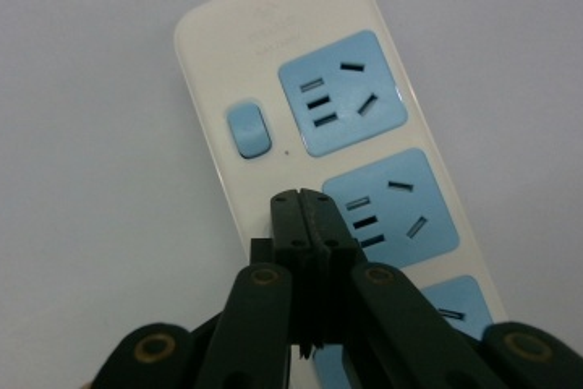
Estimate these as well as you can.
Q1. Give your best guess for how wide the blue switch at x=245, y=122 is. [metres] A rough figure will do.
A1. The blue switch at x=245, y=122 is roughly 0.01 m across.

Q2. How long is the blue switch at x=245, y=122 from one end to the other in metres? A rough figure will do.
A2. Tip to tip, the blue switch at x=245, y=122 measures about 0.02 m.

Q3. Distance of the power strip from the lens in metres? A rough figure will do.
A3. The distance from the camera to the power strip is 0.12 m.

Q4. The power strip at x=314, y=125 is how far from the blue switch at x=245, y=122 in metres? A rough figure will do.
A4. The vector from the blue switch at x=245, y=122 to the power strip at x=314, y=125 has a length of 0.02 m.

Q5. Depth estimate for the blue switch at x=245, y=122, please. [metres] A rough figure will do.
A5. From the lens, the blue switch at x=245, y=122 is about 0.12 m away.

